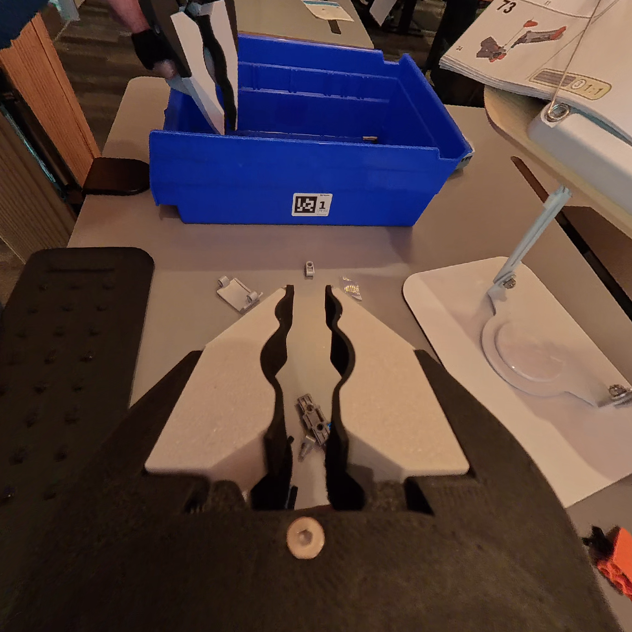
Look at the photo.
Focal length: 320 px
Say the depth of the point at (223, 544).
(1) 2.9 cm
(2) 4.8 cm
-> 2
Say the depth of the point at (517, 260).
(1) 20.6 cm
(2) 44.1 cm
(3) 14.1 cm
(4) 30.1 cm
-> 4
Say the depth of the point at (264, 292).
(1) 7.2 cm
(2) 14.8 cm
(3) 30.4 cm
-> 3
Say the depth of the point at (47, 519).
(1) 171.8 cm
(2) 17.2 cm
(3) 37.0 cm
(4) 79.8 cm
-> 2
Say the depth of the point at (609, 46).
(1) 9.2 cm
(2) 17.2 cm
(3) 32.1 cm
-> 2
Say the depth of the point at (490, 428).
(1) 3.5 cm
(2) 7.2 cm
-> 2
